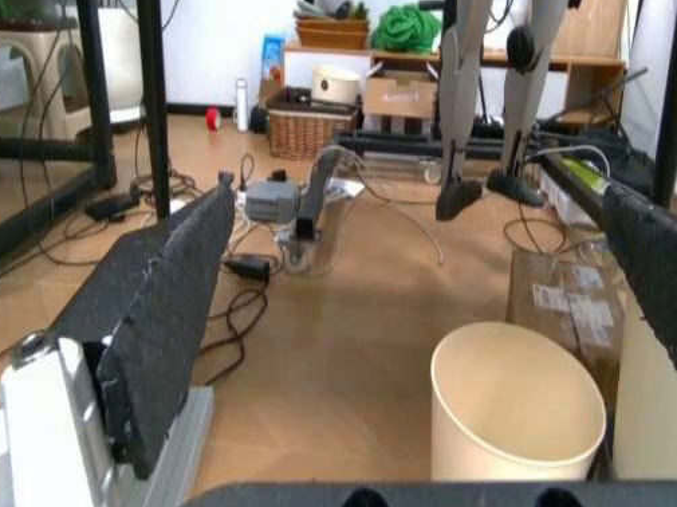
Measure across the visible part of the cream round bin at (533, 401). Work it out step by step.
Real size: about 22.7 cm
Opposite edges: (432, 401), (603, 401)
Size in pixels = 603 - 432 = 171 px
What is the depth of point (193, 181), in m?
1.86
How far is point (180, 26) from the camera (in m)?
2.65
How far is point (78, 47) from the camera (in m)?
2.08
